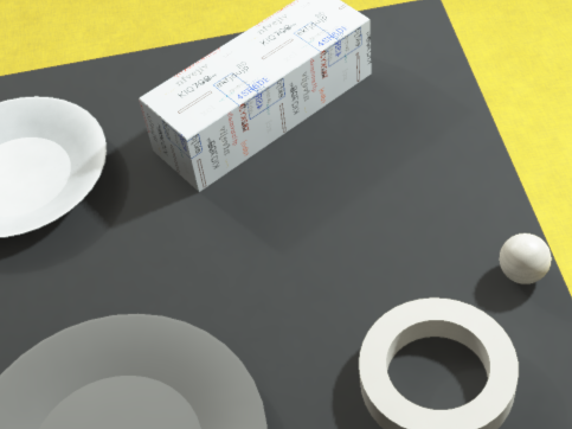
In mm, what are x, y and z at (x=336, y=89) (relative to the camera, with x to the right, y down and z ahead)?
(49, -120, 929)

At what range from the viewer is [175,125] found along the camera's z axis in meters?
0.835

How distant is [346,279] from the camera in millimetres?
803

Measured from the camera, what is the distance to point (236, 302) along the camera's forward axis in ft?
2.617

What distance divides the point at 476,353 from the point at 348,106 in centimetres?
29.1

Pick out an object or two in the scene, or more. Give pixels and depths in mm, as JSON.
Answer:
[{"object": "plate", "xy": [12, 167], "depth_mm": 912}, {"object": "ball", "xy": [525, 258], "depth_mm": 756}, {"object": "box", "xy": [257, 87], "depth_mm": 855}]

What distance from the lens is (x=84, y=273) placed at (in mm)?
831

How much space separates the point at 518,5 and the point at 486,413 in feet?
4.938

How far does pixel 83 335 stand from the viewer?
773mm

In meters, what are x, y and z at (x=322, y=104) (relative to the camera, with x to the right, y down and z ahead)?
(0.035, -0.105, 0.928)

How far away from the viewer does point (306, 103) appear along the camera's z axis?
0.909 metres

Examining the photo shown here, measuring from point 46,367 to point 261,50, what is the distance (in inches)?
13.37

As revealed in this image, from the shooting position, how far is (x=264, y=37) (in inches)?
35.30

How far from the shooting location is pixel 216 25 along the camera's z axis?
2.083m

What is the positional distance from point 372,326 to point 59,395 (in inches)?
9.70
